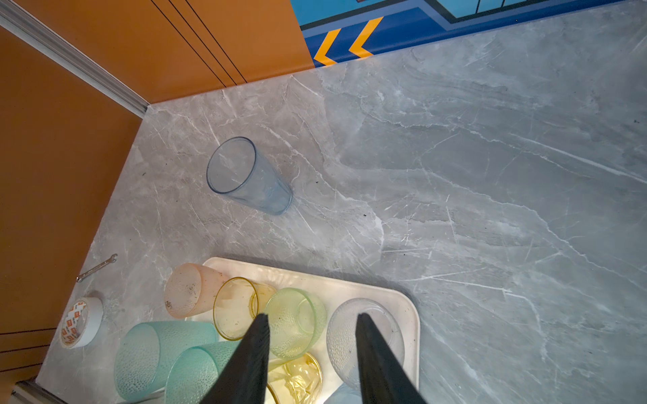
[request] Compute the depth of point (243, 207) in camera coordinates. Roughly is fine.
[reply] about 462 mm
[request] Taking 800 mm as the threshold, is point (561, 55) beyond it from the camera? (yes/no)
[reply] no
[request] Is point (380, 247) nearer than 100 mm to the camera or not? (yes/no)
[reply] no
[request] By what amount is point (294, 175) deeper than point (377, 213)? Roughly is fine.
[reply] about 80 mm
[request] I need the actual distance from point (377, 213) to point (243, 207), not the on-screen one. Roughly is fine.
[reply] about 265 mm
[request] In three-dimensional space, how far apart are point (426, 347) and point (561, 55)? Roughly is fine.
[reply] about 453 mm
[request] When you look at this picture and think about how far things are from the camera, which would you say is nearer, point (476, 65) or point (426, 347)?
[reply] point (426, 347)
